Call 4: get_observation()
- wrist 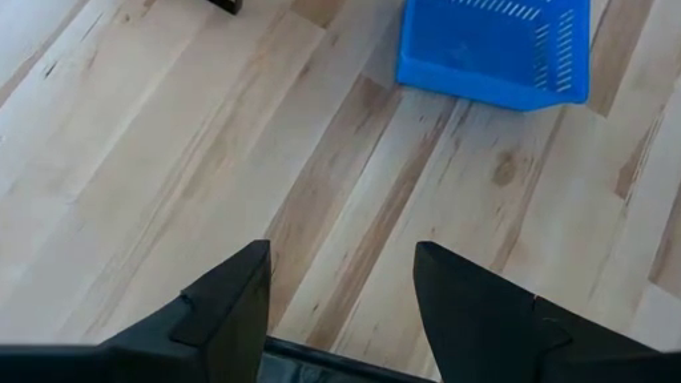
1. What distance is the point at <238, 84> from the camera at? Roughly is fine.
I'd say 35 cm.
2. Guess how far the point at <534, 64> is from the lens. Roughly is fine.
41 cm from the camera.
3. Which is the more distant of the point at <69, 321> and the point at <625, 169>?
Looks like the point at <625, 169>.
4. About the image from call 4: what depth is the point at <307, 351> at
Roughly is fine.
Estimated at 31 cm.
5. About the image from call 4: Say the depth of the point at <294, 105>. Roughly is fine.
I'd estimate 36 cm.
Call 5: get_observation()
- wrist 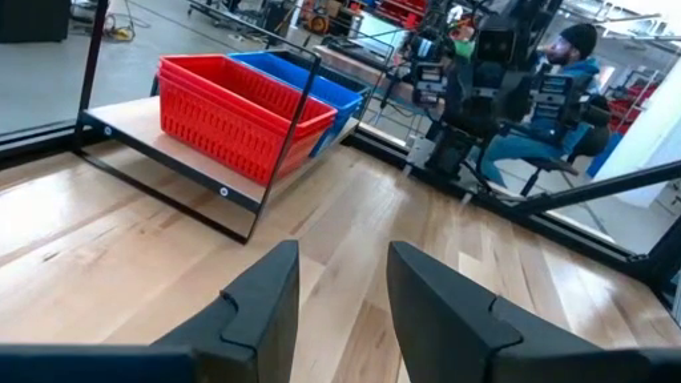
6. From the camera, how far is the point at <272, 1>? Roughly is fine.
Around 370 cm.
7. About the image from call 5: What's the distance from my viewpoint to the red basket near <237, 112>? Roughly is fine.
It's roughly 37 cm from the lens.
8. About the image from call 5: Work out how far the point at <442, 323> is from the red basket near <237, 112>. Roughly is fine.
Looks like 33 cm.
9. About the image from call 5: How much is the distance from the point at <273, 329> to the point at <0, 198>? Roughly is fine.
That's roughly 35 cm.
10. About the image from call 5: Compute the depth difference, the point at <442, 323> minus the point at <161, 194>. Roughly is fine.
-33 cm.
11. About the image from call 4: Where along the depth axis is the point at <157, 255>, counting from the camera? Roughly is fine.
32 cm or so.
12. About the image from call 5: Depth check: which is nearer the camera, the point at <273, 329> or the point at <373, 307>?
The point at <273, 329> is in front.
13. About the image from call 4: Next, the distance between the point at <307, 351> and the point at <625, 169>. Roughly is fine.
approx 33 cm
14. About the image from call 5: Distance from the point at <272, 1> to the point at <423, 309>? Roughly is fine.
Approximately 404 cm.
